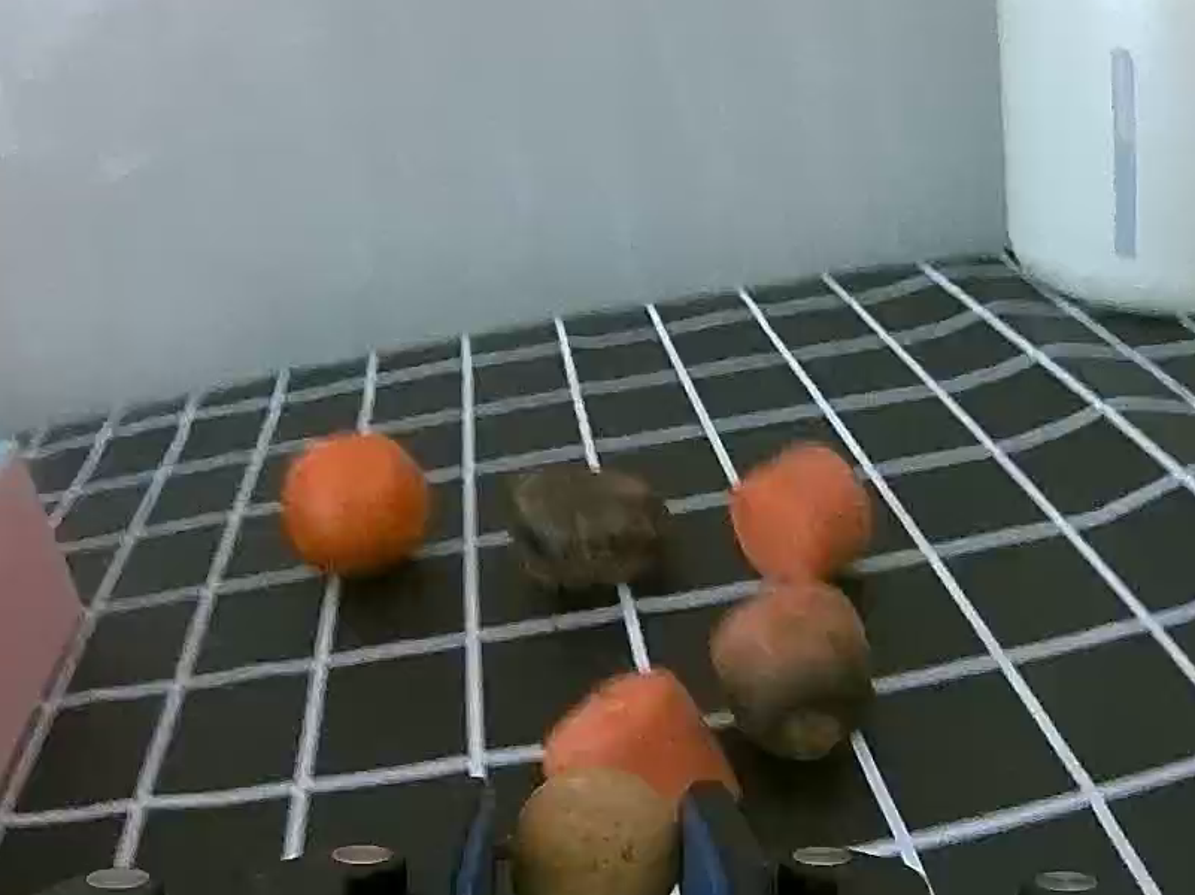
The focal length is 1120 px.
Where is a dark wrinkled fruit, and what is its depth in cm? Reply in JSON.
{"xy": [591, 525], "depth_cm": 26.6}
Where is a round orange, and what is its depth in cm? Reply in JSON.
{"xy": [354, 501], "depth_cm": 28.7}
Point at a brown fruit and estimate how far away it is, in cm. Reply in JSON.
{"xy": [786, 669], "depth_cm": 20.5}
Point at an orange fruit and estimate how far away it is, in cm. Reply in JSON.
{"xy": [645, 728], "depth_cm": 20.1}
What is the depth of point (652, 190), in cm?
46.5
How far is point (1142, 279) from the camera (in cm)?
37.1
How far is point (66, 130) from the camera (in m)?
0.428
